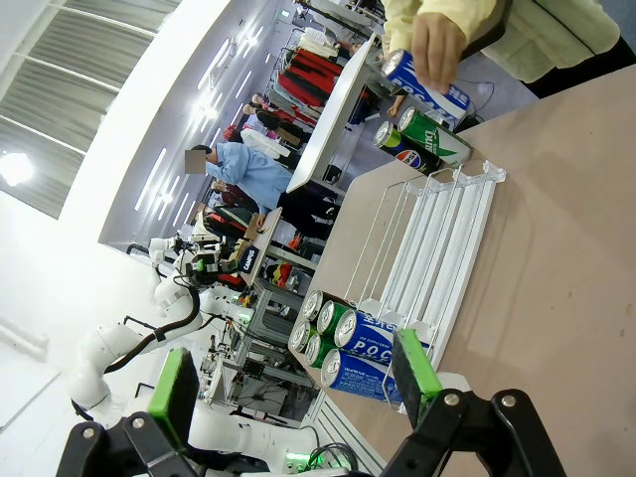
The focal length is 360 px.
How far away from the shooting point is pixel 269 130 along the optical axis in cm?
442.4

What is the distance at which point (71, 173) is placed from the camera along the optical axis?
11.197 feet

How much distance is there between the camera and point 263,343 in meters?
2.957

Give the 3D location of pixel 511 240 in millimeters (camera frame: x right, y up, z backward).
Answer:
(259, 8, -436)

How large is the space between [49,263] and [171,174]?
2246 mm

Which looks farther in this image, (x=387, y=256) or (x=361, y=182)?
(x=361, y=182)

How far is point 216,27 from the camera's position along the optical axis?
12.514 ft

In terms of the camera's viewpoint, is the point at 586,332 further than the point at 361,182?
No

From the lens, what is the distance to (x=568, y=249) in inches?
13.43

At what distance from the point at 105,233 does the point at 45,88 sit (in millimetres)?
1976

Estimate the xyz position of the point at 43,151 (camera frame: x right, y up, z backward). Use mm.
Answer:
(-3242, 1120, -3233)

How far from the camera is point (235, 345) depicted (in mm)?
2855

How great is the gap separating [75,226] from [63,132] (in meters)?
1.116

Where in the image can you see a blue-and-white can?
(427,83)

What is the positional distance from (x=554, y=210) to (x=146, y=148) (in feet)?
14.488

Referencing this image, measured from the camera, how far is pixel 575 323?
299mm

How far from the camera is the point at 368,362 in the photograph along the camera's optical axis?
455 millimetres

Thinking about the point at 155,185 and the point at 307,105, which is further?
the point at 155,185
